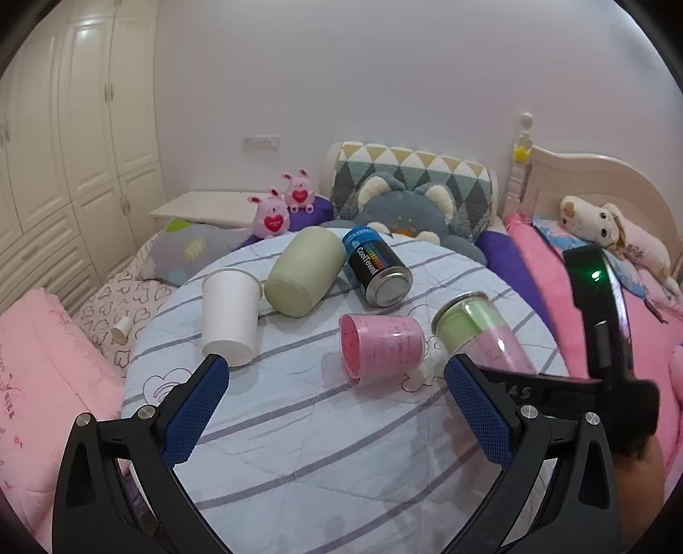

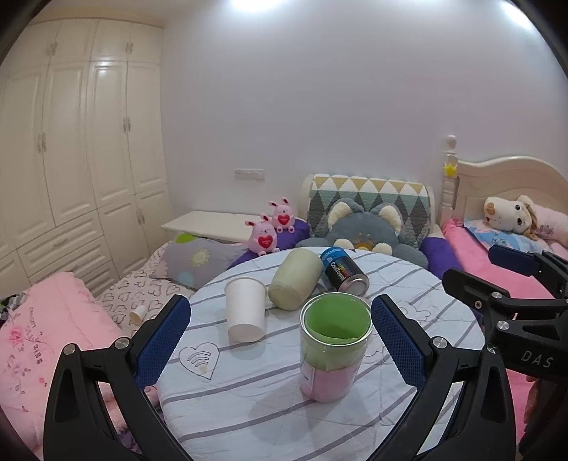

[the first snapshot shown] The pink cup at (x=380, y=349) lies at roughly 21.5 centimetres from the camera.
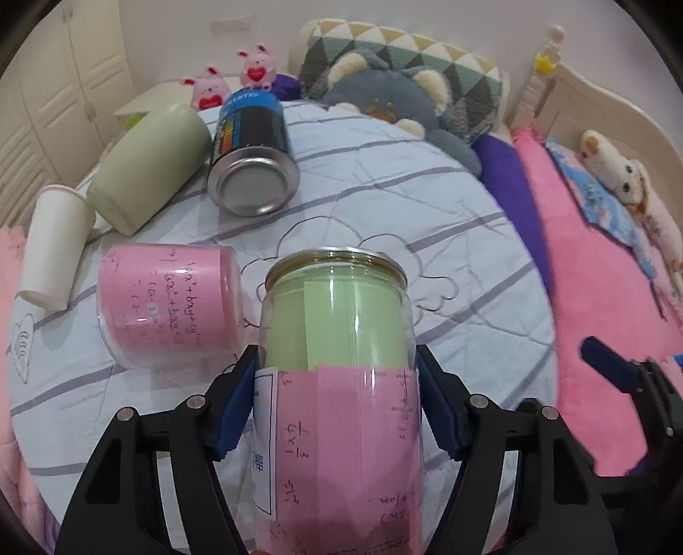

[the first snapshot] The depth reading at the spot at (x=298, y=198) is 91.4 centimetres.
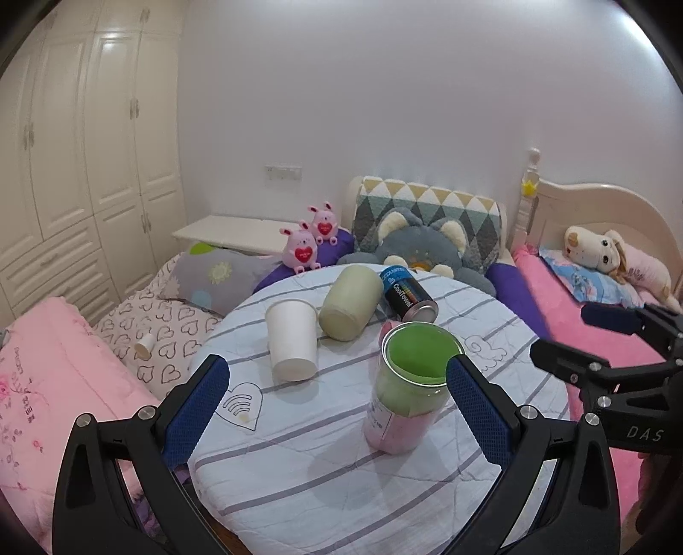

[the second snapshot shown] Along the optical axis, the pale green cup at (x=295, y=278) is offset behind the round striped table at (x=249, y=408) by 16.4 centimetres.
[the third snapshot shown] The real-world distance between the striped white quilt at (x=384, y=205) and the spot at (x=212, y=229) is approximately 13.4 centimetres.
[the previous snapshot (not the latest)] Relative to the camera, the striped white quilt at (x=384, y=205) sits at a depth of 20.2 centimetres.
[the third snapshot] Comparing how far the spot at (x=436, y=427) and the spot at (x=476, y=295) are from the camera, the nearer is the spot at (x=436, y=427).
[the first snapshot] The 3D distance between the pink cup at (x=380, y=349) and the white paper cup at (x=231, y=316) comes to 14.2 centimetres.
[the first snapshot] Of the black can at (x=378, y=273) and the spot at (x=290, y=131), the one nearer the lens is the black can at (x=378, y=273).
